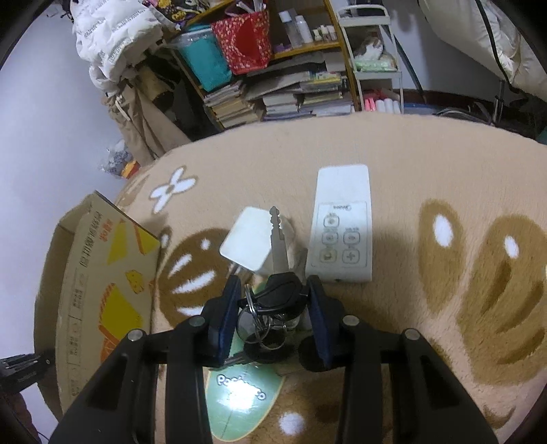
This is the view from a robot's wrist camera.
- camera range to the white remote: 15 cm.
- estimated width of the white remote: 5 cm.
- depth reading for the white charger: 16 cm.
